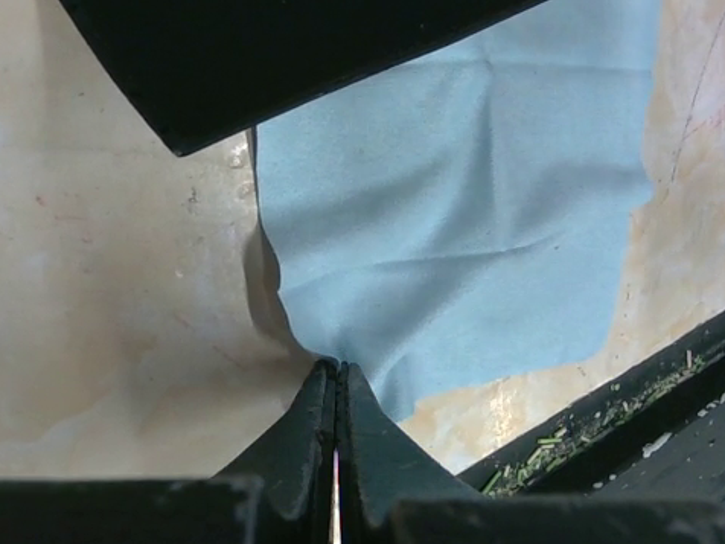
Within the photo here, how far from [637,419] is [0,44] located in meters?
0.263

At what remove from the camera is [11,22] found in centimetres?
10.1

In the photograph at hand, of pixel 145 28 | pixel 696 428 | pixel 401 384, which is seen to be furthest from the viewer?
pixel 696 428

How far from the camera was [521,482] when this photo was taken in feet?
0.758

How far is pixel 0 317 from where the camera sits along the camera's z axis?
109mm

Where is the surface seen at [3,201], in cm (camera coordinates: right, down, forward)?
(-6.6, -1.3, 10.6)

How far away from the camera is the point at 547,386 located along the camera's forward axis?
201mm

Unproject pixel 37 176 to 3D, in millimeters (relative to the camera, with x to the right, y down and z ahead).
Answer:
(-60, -18, 108)

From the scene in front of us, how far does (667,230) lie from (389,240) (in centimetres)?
12.3

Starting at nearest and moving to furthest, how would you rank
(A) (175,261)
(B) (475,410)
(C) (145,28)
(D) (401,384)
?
1. (C) (145,28)
2. (A) (175,261)
3. (D) (401,384)
4. (B) (475,410)

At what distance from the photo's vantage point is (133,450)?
12.8 centimetres

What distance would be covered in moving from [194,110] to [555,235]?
125 mm

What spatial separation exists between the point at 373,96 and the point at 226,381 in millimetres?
75

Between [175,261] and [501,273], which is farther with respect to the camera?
[501,273]

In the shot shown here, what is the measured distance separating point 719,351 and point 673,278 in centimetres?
9.3

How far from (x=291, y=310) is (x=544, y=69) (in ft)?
0.319

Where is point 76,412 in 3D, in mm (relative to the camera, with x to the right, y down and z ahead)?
(-60, 29, 120)

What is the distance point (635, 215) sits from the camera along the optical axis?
0.205 m

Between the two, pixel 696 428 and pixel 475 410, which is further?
pixel 696 428

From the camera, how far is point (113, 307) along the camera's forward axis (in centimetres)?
12.0

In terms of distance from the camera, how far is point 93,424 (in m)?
0.123

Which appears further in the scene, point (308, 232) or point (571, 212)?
point (571, 212)

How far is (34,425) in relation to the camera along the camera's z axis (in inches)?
4.58
